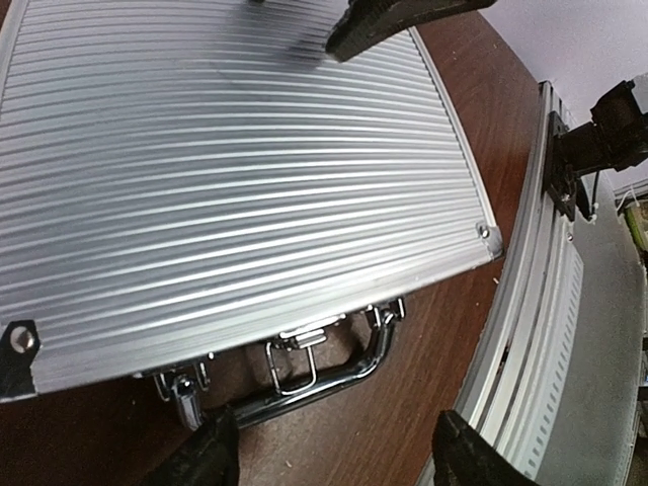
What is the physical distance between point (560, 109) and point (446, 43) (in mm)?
319

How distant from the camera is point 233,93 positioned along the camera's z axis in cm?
10.1

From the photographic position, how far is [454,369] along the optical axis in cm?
20.4

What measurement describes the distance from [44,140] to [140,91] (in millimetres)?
33

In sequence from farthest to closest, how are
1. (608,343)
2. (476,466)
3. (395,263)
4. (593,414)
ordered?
1. (608,343)
2. (593,414)
3. (395,263)
4. (476,466)

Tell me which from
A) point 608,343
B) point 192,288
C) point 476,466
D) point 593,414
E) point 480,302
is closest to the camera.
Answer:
point 476,466

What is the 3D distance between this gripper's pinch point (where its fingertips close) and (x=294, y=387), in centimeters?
5.5

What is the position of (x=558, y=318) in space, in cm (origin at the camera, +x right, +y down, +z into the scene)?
(22.5, 6.5, 28.4)

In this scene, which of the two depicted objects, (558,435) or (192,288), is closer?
(192,288)

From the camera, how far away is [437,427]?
9.2 centimetres

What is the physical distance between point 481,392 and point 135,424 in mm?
213

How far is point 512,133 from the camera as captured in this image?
330mm

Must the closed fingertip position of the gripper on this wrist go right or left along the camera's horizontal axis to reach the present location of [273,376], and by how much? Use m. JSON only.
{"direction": "left", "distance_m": 0.027}

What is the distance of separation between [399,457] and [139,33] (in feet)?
0.769

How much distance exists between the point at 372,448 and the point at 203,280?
0.137 meters

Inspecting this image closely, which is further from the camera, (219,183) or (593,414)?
(593,414)

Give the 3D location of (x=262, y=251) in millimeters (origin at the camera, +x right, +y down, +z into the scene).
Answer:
(-20, 0, 95)

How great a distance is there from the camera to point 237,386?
139mm

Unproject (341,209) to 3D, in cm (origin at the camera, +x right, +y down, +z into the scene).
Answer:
(0.3, -1.4, 11.1)

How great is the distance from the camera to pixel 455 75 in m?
0.296

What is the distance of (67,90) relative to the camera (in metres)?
0.074

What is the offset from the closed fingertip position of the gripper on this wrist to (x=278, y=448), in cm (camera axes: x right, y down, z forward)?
(-2.6, 3.8, 4.7)

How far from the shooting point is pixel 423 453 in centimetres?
17.9

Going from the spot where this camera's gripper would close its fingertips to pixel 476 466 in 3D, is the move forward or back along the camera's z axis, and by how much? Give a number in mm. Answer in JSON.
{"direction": "back", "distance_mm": 31}

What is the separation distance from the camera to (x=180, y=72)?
93mm

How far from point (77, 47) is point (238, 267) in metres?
0.093

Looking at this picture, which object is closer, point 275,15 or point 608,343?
point 275,15
